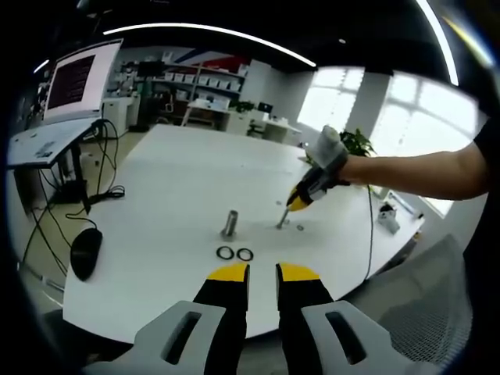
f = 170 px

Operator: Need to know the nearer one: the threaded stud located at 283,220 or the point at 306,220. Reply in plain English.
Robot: Looks like the threaded stud located at 283,220.
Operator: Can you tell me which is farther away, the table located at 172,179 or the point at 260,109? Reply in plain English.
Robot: The point at 260,109 is deeper.
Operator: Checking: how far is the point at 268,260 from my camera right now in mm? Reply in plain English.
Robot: Roughly 324 millimetres.
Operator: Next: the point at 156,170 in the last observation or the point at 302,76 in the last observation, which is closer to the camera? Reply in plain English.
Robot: The point at 156,170 in the last observation is closer to the camera.
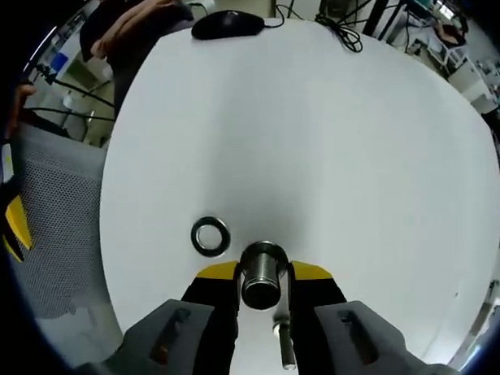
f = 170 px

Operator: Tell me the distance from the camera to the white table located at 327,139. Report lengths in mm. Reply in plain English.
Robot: I'd say 145 millimetres.
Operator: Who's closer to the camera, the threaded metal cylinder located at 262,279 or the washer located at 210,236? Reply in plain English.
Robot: The threaded metal cylinder is closer.
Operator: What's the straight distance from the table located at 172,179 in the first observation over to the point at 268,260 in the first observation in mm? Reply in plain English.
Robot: 363 millimetres or so.
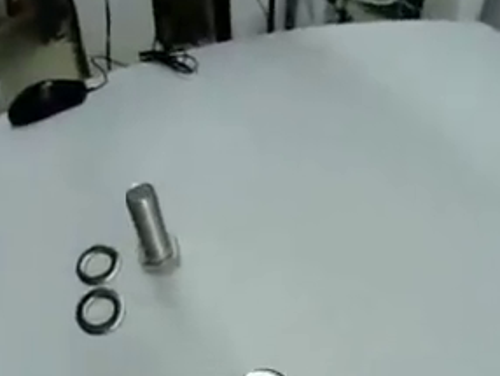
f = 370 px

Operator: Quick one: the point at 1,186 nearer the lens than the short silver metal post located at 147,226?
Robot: No
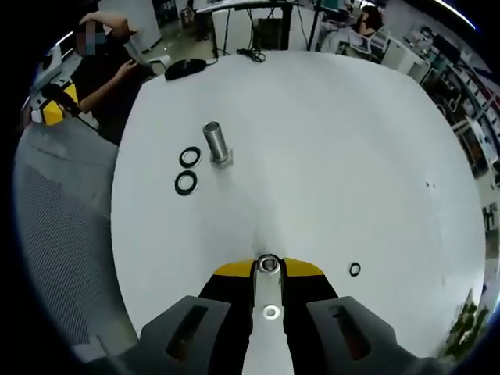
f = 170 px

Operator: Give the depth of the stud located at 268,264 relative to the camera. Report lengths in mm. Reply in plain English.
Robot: Maybe 122 millimetres.
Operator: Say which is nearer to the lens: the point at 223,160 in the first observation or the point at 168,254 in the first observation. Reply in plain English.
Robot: The closer one is the point at 168,254 in the first observation.
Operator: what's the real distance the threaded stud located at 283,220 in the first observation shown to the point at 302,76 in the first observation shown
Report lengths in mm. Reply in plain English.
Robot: Somewhere around 5400 millimetres.
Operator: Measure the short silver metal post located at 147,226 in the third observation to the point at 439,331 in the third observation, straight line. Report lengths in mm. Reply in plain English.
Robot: About 205 millimetres apart.
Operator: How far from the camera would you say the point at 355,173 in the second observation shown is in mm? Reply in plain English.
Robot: It's 138 millimetres away.
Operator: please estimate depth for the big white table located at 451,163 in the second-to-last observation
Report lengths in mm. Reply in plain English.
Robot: 343 millimetres from the camera.
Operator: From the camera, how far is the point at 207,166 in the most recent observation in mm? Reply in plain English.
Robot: About 217 millimetres from the camera.
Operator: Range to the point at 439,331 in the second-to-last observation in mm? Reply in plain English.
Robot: I'd estimate 213 millimetres.
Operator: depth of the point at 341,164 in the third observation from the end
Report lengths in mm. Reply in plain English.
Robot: 141 millimetres.
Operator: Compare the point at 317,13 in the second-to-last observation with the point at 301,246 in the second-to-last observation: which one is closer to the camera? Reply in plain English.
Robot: The point at 301,246 in the second-to-last observation is in front.
